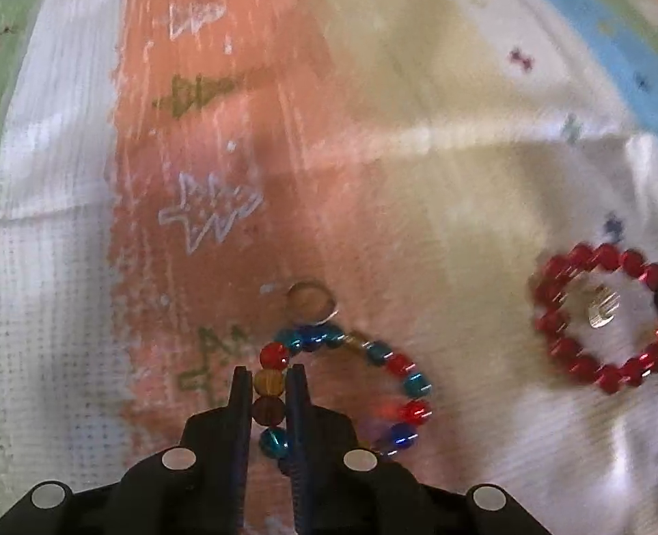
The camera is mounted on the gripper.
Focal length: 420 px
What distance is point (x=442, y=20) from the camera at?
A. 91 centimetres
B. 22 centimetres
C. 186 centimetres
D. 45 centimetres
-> B.
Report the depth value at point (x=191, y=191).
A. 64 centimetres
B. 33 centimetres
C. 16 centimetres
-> C.
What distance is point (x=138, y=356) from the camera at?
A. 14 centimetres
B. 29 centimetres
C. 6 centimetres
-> A.
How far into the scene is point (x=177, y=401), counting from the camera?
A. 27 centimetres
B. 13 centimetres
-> B.
